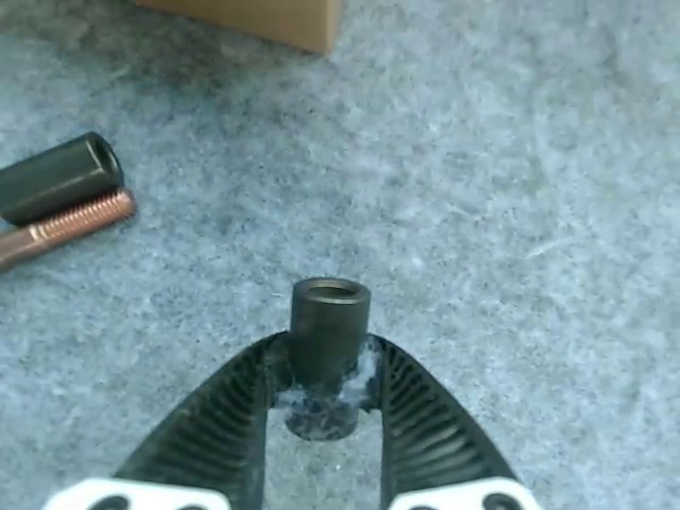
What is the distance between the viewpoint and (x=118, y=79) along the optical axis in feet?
0.515

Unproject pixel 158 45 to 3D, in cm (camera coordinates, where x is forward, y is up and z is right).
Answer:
(15.8, 6.9, -6.4)

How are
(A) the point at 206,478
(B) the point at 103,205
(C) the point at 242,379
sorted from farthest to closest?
(B) the point at 103,205
(C) the point at 242,379
(A) the point at 206,478

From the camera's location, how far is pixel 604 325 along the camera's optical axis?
0.153 metres

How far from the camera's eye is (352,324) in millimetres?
106

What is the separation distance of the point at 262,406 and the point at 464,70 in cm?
12.3

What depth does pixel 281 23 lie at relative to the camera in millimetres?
146

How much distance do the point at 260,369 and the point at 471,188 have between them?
0.294 feet

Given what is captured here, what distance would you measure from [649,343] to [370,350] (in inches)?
3.86

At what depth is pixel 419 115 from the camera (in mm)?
158

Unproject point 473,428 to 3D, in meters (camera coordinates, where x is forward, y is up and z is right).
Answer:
(0.092, -0.033, 0.023)

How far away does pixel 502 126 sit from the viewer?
0.158 metres

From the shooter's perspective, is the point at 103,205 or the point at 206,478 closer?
the point at 206,478

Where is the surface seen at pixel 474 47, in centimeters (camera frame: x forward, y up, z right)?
(15.9, 6.9, 4.0)

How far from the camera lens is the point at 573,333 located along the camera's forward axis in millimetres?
153

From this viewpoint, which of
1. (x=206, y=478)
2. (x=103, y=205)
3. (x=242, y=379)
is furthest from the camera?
(x=103, y=205)

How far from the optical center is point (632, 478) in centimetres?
15.0

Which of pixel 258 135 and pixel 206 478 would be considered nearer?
pixel 206 478

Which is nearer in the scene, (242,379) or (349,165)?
(242,379)

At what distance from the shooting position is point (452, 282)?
0.505 feet

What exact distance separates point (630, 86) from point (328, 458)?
0.155 metres

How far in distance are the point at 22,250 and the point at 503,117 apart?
0.156m

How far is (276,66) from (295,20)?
2.0cm
